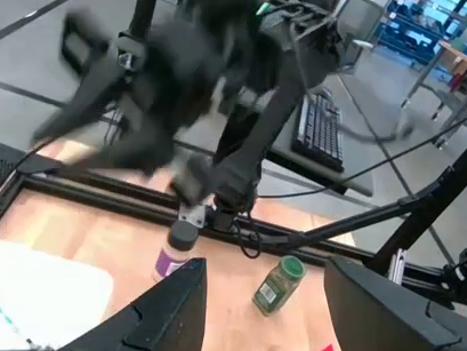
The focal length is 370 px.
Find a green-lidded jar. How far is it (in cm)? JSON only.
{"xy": [280, 284], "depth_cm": 59.2}
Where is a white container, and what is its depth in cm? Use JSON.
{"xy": [10, 296], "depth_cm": 46.0}
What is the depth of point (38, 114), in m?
2.214
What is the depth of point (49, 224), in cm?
60.9
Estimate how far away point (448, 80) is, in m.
4.654
